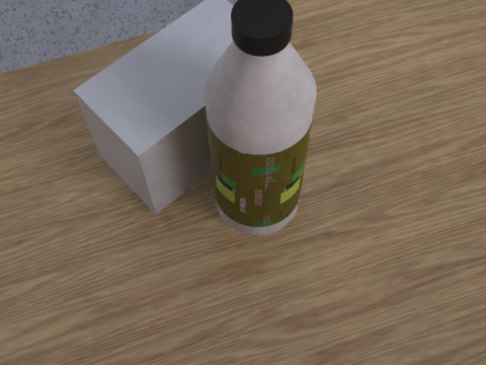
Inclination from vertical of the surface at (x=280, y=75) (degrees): 26
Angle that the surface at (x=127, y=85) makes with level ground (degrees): 0
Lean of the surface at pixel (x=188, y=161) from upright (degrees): 0
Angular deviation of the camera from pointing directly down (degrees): 28
